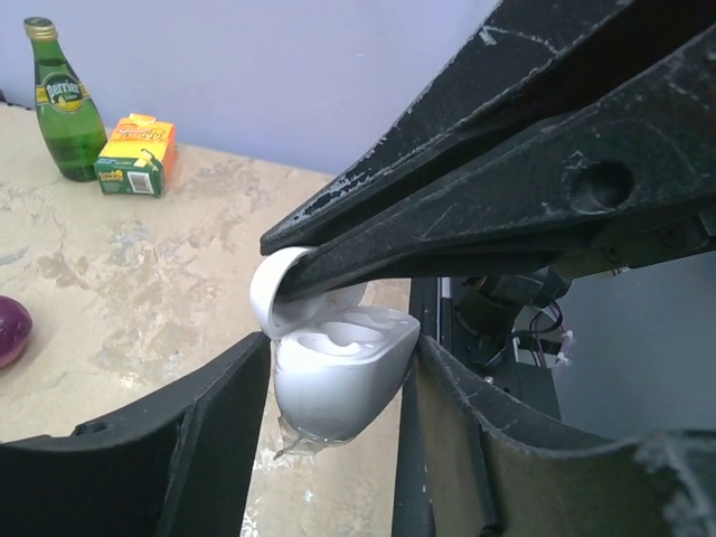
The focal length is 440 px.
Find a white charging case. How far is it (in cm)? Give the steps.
Position in the image: (344, 351)
Endpoints: (251, 302), (392, 399)
Size in the image = √((392 − 251)² + (399 − 302)²) = 171 px
Actual size ≈ 4.2 cm
Distance = focal length × actual size ÷ size in the image = 440 × 4.2 ÷ 171 = 10.8 cm
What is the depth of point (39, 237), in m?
0.49
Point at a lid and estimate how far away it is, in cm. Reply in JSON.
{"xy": [280, 318], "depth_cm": 10.6}
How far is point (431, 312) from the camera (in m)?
0.52
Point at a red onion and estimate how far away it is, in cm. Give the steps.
Position in the image: (16, 321)
Endpoints: (16, 301), (16, 358)
Size in the image = 358 − 301 = 57 px
Actual size ≈ 5.0 cm
Distance = focal length × actual size ÷ size in the image = 440 × 5.0 ÷ 57 = 38.6 cm
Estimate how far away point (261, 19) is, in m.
0.58
